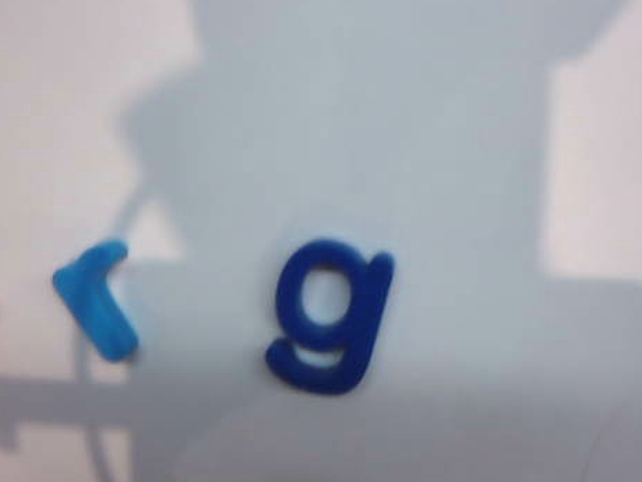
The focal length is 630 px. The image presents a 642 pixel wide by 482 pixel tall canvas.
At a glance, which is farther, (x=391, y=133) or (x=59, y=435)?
(x=59, y=435)

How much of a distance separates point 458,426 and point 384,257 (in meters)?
0.041

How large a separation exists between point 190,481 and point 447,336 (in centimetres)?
6.8

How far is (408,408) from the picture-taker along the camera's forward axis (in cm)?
13.6

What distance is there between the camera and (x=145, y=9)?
130mm

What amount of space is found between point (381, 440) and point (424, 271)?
39 mm

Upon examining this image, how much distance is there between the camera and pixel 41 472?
0.496 feet

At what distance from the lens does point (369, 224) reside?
13.1cm

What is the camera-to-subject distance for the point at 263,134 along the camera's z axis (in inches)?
5.16

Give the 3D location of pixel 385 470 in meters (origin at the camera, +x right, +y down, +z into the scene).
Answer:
(0.014, 0.051, 0.139)

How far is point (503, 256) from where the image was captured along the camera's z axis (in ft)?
0.418

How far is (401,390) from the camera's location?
0.135 m

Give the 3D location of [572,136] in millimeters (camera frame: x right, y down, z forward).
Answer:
(49, -20, 122)

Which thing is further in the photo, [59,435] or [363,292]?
[59,435]

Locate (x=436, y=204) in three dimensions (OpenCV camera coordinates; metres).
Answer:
(0.023, -0.007, 0.128)

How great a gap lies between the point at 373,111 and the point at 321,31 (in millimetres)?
18

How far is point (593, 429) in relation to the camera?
0.130 m

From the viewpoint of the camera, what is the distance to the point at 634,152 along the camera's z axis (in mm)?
121

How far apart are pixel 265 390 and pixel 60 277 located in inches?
1.94

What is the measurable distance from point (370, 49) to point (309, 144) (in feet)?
0.072
